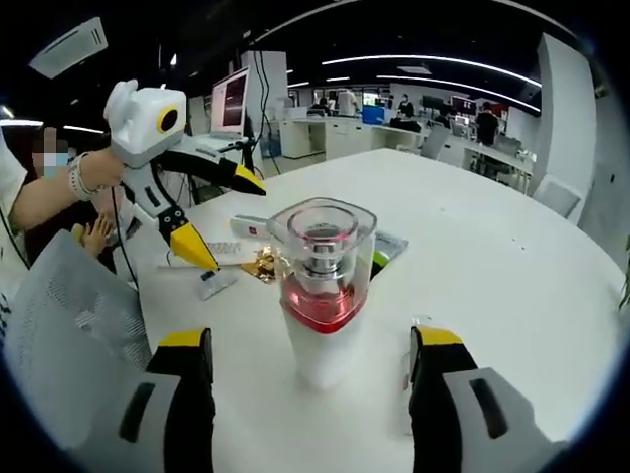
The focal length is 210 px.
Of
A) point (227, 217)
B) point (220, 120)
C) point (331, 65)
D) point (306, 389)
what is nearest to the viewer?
point (306, 389)

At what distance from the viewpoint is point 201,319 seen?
8.87 inches

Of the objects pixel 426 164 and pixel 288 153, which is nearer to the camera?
pixel 426 164

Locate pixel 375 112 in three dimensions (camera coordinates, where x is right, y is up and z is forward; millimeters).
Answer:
(800, 1635, 2377)

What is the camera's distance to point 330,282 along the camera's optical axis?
0.293 ft

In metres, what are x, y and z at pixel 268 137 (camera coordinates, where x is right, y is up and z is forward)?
(-0.854, 1.842, 3.581)

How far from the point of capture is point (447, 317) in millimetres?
213

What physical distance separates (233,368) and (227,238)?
0.25 m

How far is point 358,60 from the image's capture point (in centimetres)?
412.7

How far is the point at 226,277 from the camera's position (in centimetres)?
28.9

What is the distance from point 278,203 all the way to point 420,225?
0.32 metres

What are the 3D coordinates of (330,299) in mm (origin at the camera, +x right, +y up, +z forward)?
(7, -28, 92)

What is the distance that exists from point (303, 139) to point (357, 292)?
392.8 cm

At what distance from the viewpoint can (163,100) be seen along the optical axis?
0.12 meters

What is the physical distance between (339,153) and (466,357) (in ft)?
10.03

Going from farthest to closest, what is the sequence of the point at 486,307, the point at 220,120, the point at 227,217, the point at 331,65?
1. the point at 331,65
2. the point at 220,120
3. the point at 227,217
4. the point at 486,307

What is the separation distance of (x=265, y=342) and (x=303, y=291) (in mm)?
150

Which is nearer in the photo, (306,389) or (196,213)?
(306,389)

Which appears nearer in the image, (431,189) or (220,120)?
(431,189)

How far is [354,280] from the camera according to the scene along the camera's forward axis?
0.09 meters

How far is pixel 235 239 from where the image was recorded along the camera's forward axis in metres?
0.37

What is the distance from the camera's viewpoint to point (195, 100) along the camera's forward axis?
12.456 ft

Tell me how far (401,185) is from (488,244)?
0.31 metres
